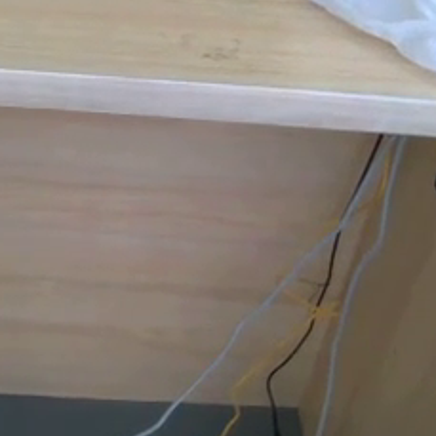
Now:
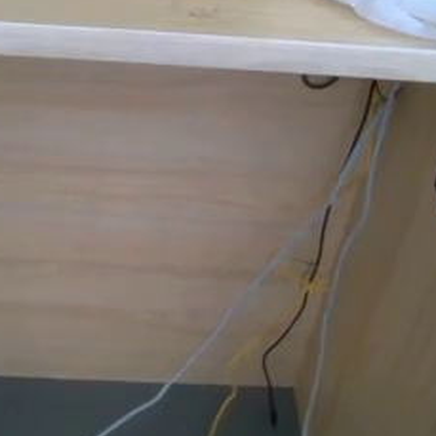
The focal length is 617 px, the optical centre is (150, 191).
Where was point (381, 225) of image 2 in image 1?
[399, 251]
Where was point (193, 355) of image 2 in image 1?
[196, 374]
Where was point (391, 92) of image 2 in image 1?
hidden
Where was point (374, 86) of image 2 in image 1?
hidden
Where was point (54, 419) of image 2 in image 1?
out of view
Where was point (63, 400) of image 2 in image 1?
[60, 421]
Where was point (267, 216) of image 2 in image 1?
[276, 235]
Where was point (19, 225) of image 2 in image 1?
[15, 243]
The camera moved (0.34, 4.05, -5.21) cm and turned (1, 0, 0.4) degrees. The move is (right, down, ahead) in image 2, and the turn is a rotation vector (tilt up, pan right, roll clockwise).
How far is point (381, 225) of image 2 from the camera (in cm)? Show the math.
Same point in image 1: (399, 251)
Lens distortion: small
Corrected for the turn = (399, 251) rotated by (-1, 0, -0.4) degrees = (400, 260)
Parallax in y = 260 − 225 = 35 px
Pixels from centre = 260 − 191 = 69 px
Depth = (focal length × move down − pixels from centre × move ahead) / parallax = (617 × 4.05 − 69 × (-5.21)) / 35 = (2498.85 − (-359.49)) / 35 = 2858.34 / 35 = 81.7 cm
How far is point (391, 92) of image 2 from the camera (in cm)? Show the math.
Same point in image 1: hidden, so can't triangulate
Depth ≈ 77.7 cm
